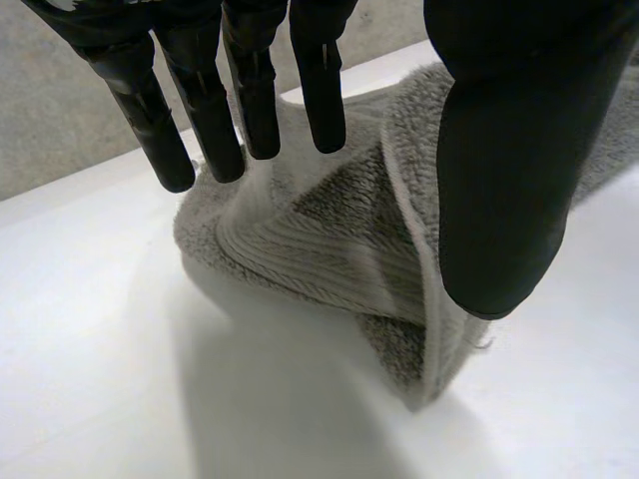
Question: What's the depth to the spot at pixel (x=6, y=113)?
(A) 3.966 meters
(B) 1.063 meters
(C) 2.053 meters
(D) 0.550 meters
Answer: D

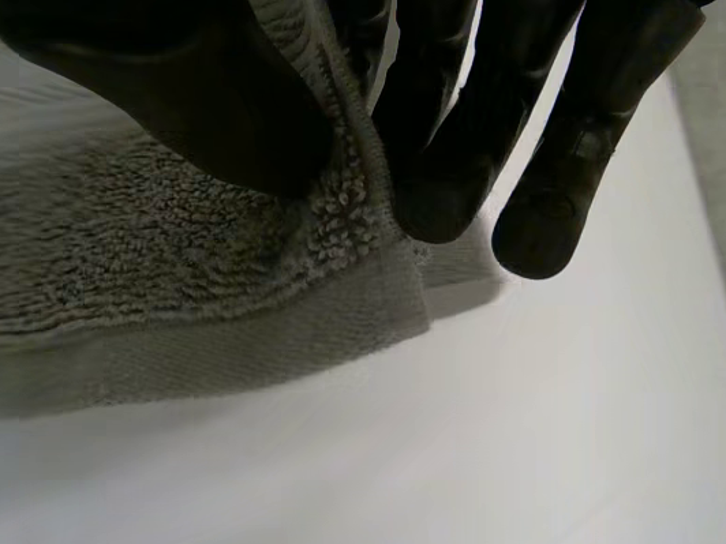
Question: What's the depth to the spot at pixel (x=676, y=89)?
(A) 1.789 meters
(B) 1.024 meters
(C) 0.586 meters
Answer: C

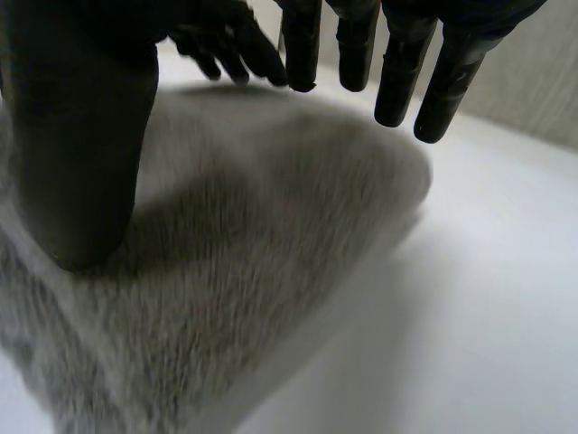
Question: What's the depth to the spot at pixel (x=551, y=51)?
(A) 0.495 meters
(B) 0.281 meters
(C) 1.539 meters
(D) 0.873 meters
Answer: A

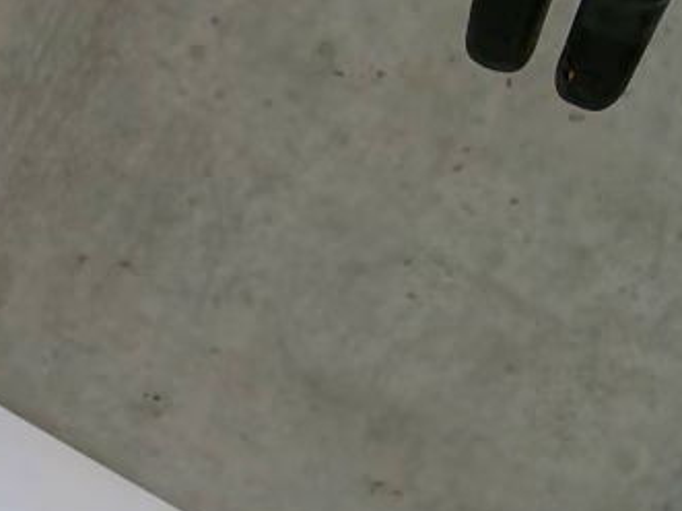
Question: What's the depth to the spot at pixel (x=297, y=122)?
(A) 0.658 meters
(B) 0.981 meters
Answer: A

